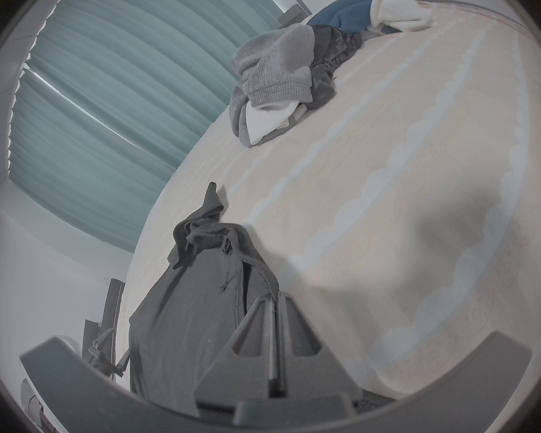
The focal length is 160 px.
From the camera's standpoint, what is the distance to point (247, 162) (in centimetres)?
24.5

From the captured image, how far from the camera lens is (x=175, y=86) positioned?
90.5 cm

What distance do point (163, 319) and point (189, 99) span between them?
145.7 cm

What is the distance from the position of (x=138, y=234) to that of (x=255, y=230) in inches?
92.75

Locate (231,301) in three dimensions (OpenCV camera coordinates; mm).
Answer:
(-34, 74, 128)

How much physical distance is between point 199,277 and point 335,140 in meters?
0.217

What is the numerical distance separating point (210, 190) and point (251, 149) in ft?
0.319

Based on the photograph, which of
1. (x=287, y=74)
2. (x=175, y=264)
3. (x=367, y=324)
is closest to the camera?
(x=367, y=324)

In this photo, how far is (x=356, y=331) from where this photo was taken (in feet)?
0.224

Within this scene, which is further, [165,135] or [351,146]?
[165,135]

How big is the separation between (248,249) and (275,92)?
0.185 m

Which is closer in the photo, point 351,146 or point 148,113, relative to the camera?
point 351,146

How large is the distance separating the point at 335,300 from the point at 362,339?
27 mm

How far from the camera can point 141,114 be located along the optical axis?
0.947m

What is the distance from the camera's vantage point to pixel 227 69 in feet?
3.101

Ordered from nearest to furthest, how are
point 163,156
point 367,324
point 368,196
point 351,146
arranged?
1. point 367,324
2. point 368,196
3. point 351,146
4. point 163,156

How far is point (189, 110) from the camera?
1.074 metres

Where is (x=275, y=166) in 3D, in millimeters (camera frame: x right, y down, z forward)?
(6, -61, 187)

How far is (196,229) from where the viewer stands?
176mm

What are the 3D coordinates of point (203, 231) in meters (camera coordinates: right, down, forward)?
(-0.075, 0.017, 0.169)

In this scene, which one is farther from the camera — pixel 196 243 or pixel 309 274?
pixel 196 243

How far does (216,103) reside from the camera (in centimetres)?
109.9

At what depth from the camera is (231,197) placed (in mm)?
226
